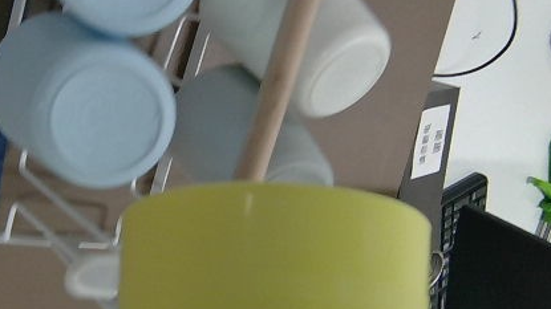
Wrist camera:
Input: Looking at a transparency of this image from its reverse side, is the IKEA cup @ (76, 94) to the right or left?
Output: right
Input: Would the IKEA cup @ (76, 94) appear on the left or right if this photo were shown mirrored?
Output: right
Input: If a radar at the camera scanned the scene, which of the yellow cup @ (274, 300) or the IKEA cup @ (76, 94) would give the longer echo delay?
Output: the IKEA cup
